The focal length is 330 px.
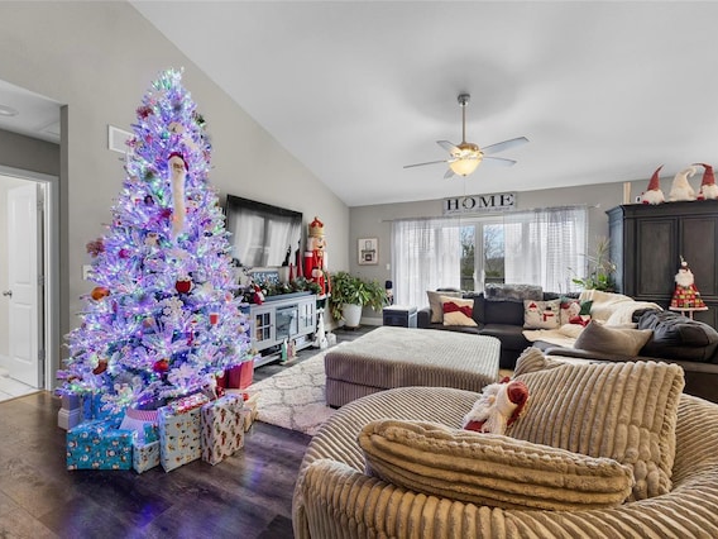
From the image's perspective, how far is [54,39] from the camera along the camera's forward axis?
8.00 ft

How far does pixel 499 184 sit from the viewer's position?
214 inches

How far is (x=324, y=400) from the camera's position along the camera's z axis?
293 centimetres

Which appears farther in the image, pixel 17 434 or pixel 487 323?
pixel 487 323

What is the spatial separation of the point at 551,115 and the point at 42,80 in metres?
4.66

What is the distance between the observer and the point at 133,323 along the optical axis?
212 cm

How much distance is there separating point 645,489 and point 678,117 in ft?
14.5

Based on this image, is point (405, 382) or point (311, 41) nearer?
point (405, 382)

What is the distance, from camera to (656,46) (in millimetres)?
2791

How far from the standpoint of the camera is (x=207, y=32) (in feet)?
10.2

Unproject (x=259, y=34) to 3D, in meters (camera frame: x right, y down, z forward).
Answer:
(-0.92, -2.17, 3.05)

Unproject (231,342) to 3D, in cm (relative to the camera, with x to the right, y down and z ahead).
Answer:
(-97, 56, 252)

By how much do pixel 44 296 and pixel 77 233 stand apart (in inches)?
37.2

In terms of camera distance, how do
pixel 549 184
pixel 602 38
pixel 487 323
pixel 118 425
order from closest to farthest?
pixel 118 425 < pixel 602 38 < pixel 487 323 < pixel 549 184

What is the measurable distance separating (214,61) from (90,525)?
391 centimetres

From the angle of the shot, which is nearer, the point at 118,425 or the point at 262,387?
the point at 118,425

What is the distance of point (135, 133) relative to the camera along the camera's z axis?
226 centimetres

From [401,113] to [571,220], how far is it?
3.36 m

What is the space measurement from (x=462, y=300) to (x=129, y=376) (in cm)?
370

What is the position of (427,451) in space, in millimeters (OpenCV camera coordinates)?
(134, 355, 651)

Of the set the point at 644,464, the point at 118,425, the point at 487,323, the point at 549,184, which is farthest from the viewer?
the point at 549,184

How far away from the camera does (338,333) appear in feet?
19.6

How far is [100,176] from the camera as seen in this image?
2730mm
